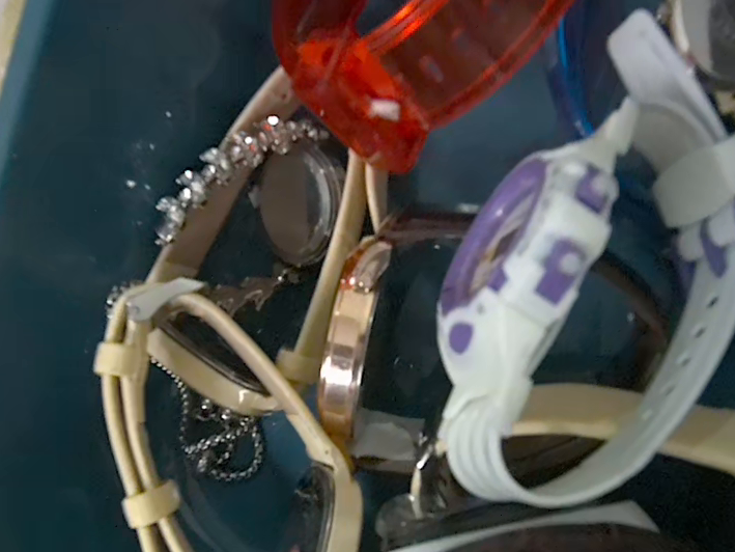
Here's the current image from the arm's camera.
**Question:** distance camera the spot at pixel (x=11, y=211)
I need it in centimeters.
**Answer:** Looks like 12.9 centimeters.

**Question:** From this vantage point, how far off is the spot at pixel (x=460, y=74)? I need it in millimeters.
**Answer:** Estimated at 112 millimeters.

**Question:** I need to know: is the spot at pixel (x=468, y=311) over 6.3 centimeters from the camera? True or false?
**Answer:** true

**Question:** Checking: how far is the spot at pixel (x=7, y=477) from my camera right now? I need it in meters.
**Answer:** 0.148 meters from the camera.

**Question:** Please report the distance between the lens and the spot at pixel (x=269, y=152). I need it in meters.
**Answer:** About 0.160 meters.

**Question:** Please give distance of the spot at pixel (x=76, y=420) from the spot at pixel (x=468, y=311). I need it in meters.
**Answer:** My estimate is 0.107 meters.

